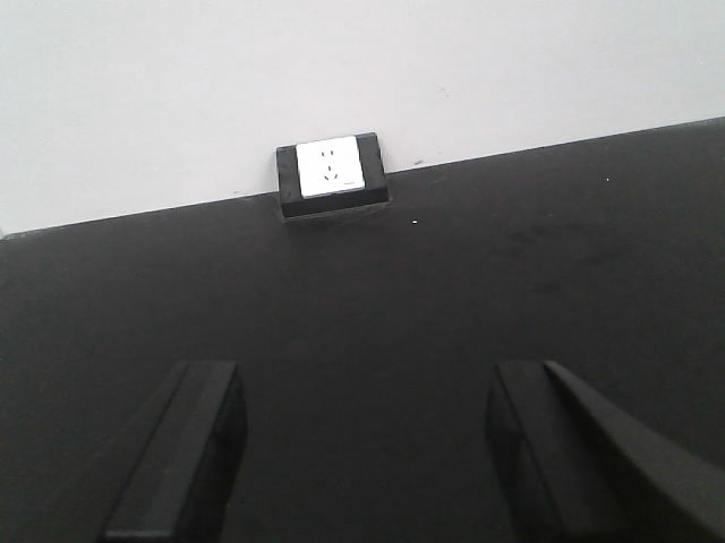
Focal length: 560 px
I'm trying to figure out how much farther back the spot at x=211, y=192 is than the spot at x=198, y=39. Any idea?
Answer:
116 millimetres
I'm trying to figure out how much farther back the spot at x=368, y=351 is than the spot at x=705, y=420. Any idea?
Answer:
106 millimetres
I'm trying to figure out how much farther back the spot at x=520, y=62 is than the spot at x=613, y=378. Any idea?
Answer:
300 millimetres
Distance of the spot at x=705, y=45 from the lens?
Answer:
774 millimetres
